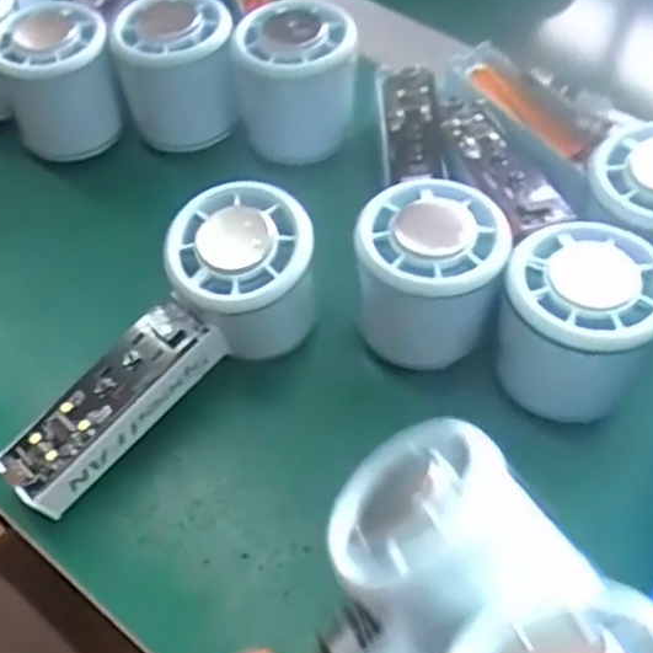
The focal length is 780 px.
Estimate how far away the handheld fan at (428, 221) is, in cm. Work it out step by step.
Opposite edges: (428, 70), (428, 371)
True span ~ 13.2 cm
Apparent span = 371 - 70 = 301 px
Distance from the camera = focal length * true span / apparent span = 780 * 13.2 / 301 = 34.2 cm
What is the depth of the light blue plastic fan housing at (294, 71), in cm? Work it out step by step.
Opposite edges: (294, 0), (294, 164)
True span ~ 8.3 cm
Apparent span = 164 - 0 = 164 px
Distance from the camera = focal length * true span / apparent span = 780 * 8.3 / 164 = 39.5 cm
